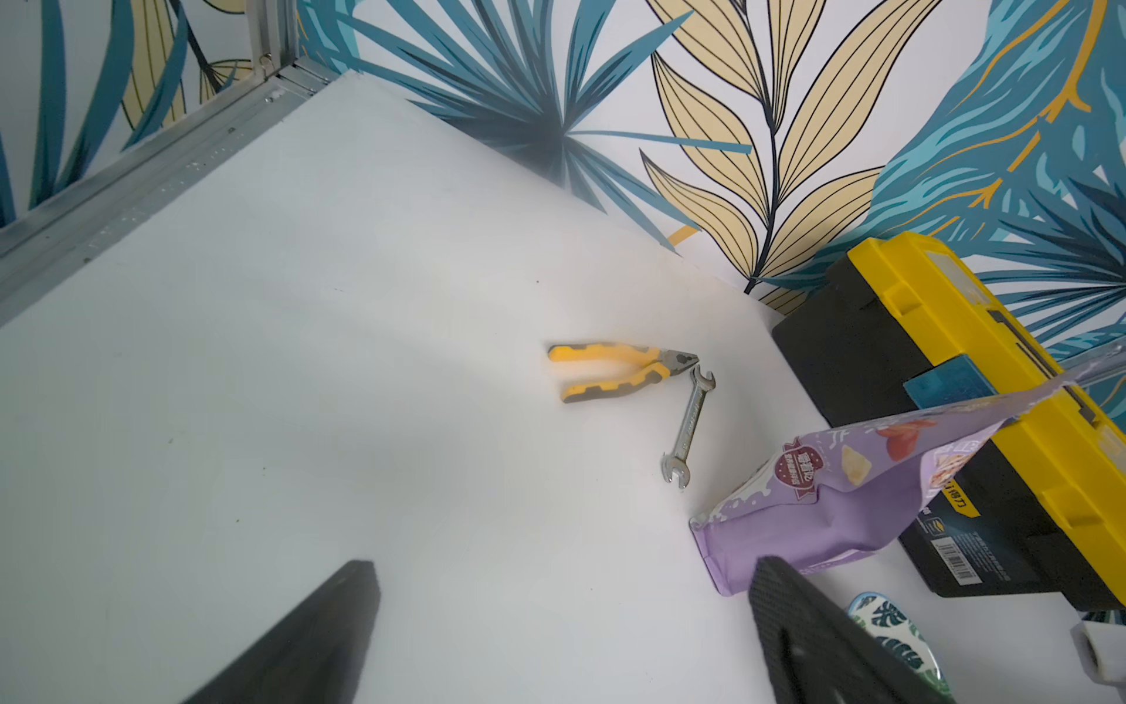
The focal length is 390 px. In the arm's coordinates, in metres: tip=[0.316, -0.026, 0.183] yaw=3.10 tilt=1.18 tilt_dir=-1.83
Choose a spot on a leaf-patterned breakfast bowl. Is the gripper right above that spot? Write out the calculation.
Leaf-patterned breakfast bowl: at (874, 612)
Spot straight below the gripper: (416, 630)
Offset right in the picture ≈ 0.337 m
Offset up in the picture ≈ 0.019 m
Picture right, in the arm's axes = (cos(yaw), sin(yaw)) = (cos(3.10), sin(3.10)) = (-0.999, 0.042)
Picture up, in the arm's axes = (-sin(yaw), cos(yaw)) = (-0.042, -0.999)
Move = offset right * picture right + offset up * picture up = 0.337 * (-0.999, 0.042) + 0.019 * (-0.042, -0.999) = (-0.337, -0.005) m
New position = tip + move = (0.316, -0.026) + (-0.337, -0.005) = (-0.021, -0.031) m
Distance to move = sqrt((-0.337)^2 + (-0.005)^2) = 0.337 m
Lined up (within 0.02 m)? 0.337 >= 0.02, so no
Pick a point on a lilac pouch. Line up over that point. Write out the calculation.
Lilac pouch: at (830, 500)
Spot straight below the gripper: (416, 630)
Offset right in the picture ≈ 0.217 m
Offset up in the picture ≈ 0.064 m
Picture right, in the arm's axes = (cos(yaw), sin(yaw)) = (cos(3.10), sin(3.10)) = (-0.999, 0.042)
Picture up, in the arm's axes = (-sin(yaw), cos(yaw)) = (-0.042, -0.999)
Move = offset right * picture right + offset up * picture up = 0.217 * (-0.999, 0.042) + 0.064 * (-0.042, -0.999) = (-0.219, -0.055) m
New position = tip + move = (0.316, -0.026) + (-0.219, -0.055) = (0.097, -0.081) m
Distance to move = sqrt((-0.219)^2 + (-0.055)^2) = 0.226 m
Already lined up (within 0.02 m)? 0.226 >= 0.02, so no
